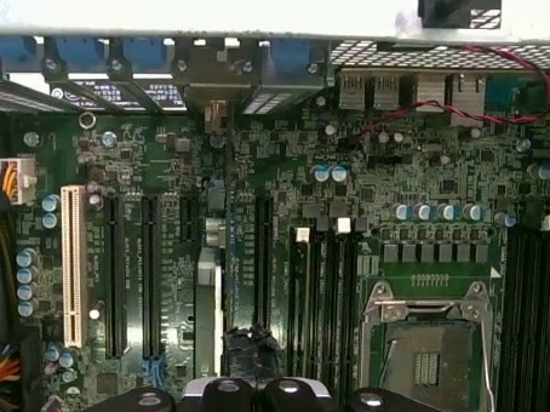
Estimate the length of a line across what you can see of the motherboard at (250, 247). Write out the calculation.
Actual size ≈ 27.6 cm
Opposite edges: (17, 246), (510, 250)
Size in the image = √((510 − 17)² + (250 − 246)²) = 493 px
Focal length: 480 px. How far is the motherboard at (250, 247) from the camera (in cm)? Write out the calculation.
Distance from the camera = focal length × actual size ÷ size in the image = 480 × 27.6 ÷ 493 = 26.9 cm
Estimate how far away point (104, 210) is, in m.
0.26
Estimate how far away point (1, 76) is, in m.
0.15
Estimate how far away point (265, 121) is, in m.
0.26
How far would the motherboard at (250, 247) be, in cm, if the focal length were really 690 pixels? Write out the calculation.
Distance from the camera = focal length × actual size ÷ size in the image = 690 × 27.6 ÷ 493 = 38.6 cm
